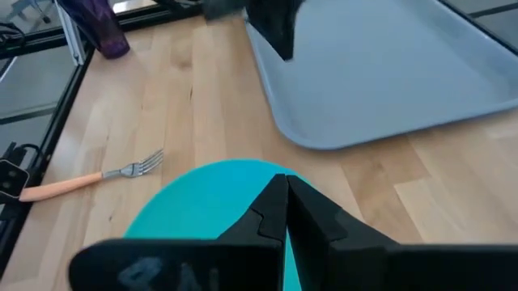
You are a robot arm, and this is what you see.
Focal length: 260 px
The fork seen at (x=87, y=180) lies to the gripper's left.
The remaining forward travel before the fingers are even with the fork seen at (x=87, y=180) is 8.9 inches.
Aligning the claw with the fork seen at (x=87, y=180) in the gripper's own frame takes 9.8 inches left and 4.6 inches down.
